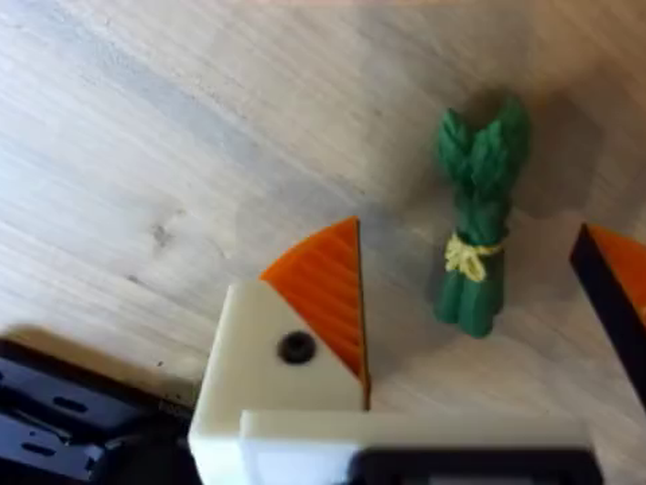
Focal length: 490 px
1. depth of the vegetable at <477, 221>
Approximately 0.183 metres.
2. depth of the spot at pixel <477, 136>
Approximately 0.169 metres.
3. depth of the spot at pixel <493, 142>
Approximately 0.164 metres.
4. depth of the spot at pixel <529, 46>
Approximately 0.177 metres.
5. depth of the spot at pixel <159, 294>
Approximately 0.219 metres.
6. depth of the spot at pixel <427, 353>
Approximately 0.239 metres.
